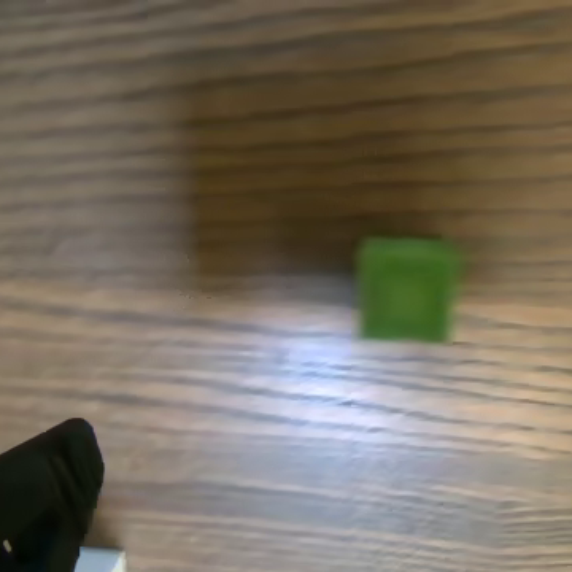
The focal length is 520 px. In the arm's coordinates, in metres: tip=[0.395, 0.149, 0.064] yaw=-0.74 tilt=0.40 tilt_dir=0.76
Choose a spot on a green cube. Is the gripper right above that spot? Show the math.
Green cube: at (407, 289)
Going straight down, the gripper lands at: (363, 331)
Gap right in the image: about 0.014 m
Gap up in the image: about 0.019 m
Image right, in the arm's axes = (cos(yaw), sin(yaw)) = (cos(-0.74), sin(-0.74)) = (0.738, -0.674)
Image up, in the arm's axes = (-sin(yaw), cos(yaw)) = (0.674, 0.738)
Move = gap right * image right + gap up * image up = 0.014 * (0.738, -0.674) + 0.019 * (0.674, 0.738) = (0.023, 0.005) m
Target = tip + move = (0.395, 0.149) + (0.023, 0.005) = (0.418, 0.154) m
Distance to move = sqrt(0.023^2 + 0.005^2) = 0.024 m
Lined up (within 0.02 m)? 0.024 >= 0.02, so no
